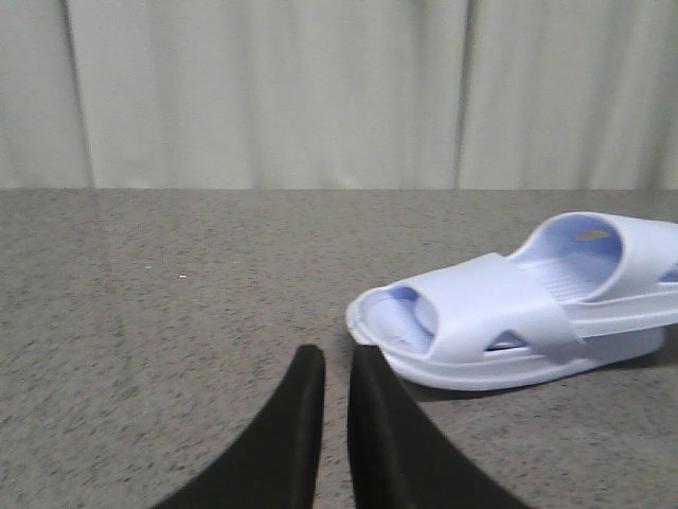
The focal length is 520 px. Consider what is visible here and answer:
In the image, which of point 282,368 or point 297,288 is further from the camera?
point 297,288

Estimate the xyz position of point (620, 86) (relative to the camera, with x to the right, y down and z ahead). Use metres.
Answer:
(0.354, -0.186, 0.666)

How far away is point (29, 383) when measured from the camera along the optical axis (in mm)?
314

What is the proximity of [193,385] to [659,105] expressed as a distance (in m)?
0.680

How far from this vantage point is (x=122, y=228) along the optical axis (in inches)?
20.18

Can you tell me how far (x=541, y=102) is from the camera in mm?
659

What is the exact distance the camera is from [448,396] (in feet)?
1.066

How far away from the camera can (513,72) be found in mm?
628

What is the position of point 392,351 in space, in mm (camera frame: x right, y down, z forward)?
(32, 70, 312)

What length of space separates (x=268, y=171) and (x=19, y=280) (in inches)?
11.58

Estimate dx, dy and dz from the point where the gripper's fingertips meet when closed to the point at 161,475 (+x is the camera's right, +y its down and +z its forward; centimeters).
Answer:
(-8.8, 8.7, 14.5)

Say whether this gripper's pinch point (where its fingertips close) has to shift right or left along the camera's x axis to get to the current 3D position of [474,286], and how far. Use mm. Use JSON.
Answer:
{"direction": "right", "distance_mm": 89}

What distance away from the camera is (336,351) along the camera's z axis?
0.358 m

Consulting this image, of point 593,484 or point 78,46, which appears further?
point 78,46

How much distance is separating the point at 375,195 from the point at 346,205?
0.167 feet

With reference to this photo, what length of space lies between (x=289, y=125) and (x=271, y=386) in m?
0.365

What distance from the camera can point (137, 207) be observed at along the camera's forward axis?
1.835 ft

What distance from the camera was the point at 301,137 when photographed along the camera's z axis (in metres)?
0.621

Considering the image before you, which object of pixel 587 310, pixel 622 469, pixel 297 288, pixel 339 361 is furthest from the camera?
pixel 297 288

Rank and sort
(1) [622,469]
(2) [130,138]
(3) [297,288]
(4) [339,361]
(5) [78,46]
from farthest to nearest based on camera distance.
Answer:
(2) [130,138] → (5) [78,46] → (3) [297,288] → (4) [339,361] → (1) [622,469]

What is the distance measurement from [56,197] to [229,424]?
39.5 cm

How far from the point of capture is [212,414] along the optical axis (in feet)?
0.986

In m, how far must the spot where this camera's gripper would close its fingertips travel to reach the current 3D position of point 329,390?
0.216

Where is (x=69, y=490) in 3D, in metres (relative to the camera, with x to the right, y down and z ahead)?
(-0.129, 0.122, 0.251)

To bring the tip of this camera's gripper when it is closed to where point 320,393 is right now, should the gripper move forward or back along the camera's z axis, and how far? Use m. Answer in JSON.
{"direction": "back", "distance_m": 0.026}

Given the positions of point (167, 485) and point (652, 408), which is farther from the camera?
point (652, 408)

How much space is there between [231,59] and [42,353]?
361mm
